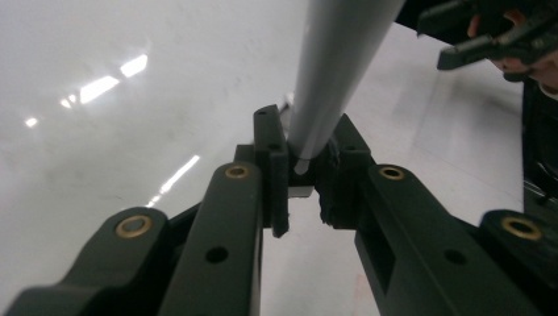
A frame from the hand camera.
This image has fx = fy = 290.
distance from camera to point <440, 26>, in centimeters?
29.1 cm.
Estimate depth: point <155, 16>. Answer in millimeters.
175 mm.
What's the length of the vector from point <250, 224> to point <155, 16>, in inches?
6.6 in.
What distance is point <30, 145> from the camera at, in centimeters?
12.6 cm.
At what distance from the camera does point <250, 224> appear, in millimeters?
60 mm.
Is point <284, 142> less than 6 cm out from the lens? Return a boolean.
False
